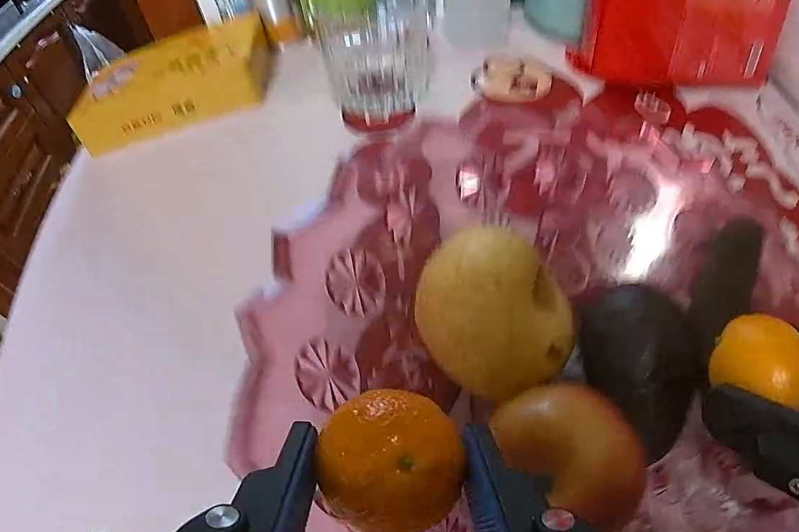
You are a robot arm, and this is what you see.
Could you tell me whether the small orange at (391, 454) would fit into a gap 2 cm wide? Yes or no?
no
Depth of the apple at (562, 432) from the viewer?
It's 13.1 cm away.
